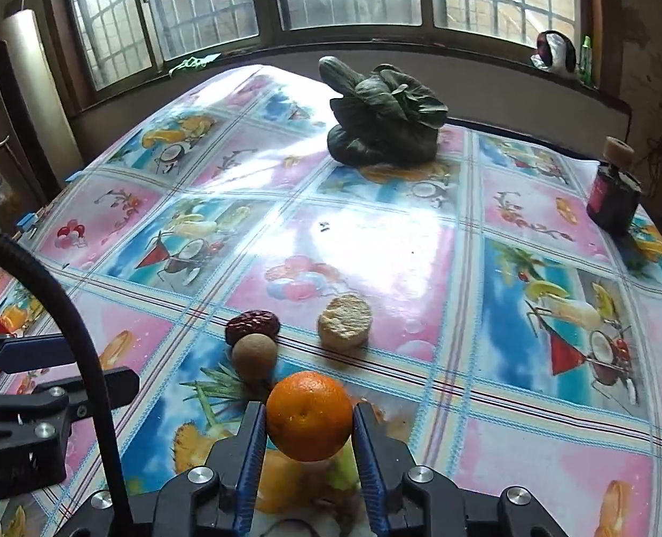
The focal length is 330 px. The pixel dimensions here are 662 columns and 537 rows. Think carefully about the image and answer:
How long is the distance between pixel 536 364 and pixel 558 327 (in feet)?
0.122

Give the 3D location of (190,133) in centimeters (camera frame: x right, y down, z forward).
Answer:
(-17.7, -18.6, 38.0)

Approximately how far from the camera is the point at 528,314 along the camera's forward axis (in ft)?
0.575

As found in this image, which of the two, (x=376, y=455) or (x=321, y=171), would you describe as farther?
(x=321, y=171)

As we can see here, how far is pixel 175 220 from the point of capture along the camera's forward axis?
11.31 inches

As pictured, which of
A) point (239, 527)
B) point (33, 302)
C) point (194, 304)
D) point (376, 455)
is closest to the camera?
point (239, 527)

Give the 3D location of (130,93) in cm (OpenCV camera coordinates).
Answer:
(-98.0, -97.1, 129.7)

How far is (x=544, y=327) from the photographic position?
0.549 ft

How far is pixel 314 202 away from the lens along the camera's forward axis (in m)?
0.282

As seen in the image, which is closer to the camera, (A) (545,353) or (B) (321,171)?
(A) (545,353)

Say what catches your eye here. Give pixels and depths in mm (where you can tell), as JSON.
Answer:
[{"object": "table rest leafy greens", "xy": [384, 117], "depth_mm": 320}, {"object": "red date", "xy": [253, 323], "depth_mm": 165}, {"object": "pale cut round", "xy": [345, 320], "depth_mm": 163}, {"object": "dark jar", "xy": [613, 194]}, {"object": "tablecloth", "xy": [408, 250], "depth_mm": 224}, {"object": "brown round fruit", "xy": [254, 357], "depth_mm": 144}]

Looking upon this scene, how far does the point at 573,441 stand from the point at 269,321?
0.562 ft

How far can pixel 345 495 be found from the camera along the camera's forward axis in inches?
4.35

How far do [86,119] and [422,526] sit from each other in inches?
88.23

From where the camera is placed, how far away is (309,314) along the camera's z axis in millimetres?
185

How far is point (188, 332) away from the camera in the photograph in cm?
18.1

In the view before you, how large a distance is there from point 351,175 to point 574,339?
24.4 cm

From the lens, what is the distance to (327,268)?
0.213 m
